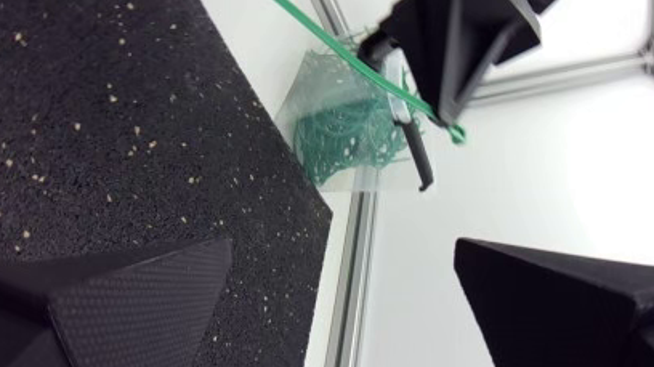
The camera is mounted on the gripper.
Guess how far the bin located at <350, 124> is from the lens. Report lengths in inches. Number only. -> 17.3
Which is the more faraway one, point <276, 64> or point <156, 303>? -> point <276, 64>
From where this photo was taken, how far away is point <518, 335>? Report lengths in inches. Number only. -> 2.7
Which lies at a shorter distance from the camera: point <581, 76> or point <282, 116>? -> point <282, 116>
Depth of point <399, 303> from the viewer? Report lengths in inches. Number only. -> 22.0
